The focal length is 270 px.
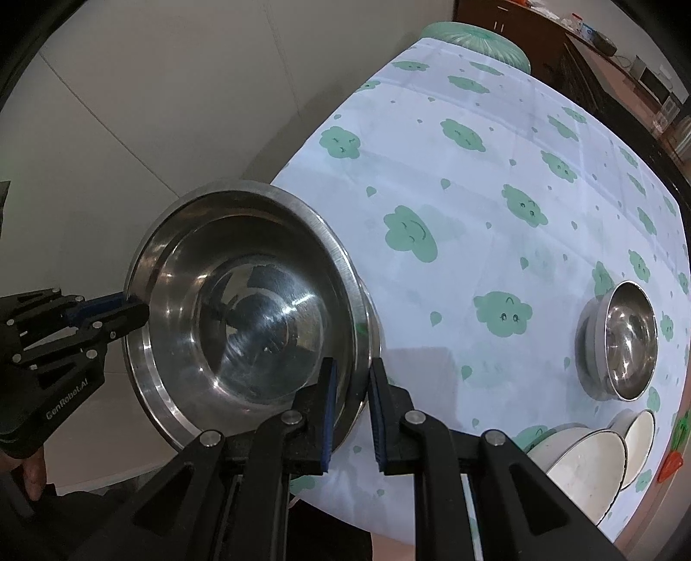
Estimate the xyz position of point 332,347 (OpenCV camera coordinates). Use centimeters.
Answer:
(-0.9, 3.0, 15.7)

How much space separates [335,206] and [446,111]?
0.232 m

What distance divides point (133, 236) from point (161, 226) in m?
0.352

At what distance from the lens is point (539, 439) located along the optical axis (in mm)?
194

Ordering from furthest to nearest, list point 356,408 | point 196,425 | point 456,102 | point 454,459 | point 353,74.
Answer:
point 353,74, point 456,102, point 196,425, point 356,408, point 454,459

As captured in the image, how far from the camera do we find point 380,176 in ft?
0.906

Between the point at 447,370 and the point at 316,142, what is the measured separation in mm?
306

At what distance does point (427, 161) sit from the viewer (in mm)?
275

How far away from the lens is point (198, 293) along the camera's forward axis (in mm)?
178

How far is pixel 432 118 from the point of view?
0.958 ft

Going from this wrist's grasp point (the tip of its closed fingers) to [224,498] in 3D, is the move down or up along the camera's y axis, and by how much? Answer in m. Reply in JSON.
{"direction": "down", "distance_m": 0.020}

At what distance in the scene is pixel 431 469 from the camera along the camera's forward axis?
54mm

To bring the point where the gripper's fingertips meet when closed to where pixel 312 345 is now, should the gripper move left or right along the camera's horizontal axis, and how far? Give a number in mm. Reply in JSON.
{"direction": "left", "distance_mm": 24}

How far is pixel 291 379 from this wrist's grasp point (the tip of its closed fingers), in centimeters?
5.9

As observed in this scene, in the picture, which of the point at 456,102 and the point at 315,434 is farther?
the point at 456,102

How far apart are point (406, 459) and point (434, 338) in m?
0.180

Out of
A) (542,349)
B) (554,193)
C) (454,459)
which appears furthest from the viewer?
(554,193)

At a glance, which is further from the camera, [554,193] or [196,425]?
[554,193]

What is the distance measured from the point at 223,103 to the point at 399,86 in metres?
0.336

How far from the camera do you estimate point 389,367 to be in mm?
231

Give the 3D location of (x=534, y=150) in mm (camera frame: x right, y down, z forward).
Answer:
(267, -212, 267)

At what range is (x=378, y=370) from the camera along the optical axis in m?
0.105

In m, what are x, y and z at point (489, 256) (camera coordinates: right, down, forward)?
(0.145, -0.042, 0.243)

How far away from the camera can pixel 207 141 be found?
402 millimetres

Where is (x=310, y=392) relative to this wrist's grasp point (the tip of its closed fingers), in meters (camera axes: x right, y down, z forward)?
(-0.015, 0.000, -0.034)

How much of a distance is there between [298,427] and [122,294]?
16.6cm

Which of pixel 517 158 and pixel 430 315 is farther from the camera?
pixel 517 158
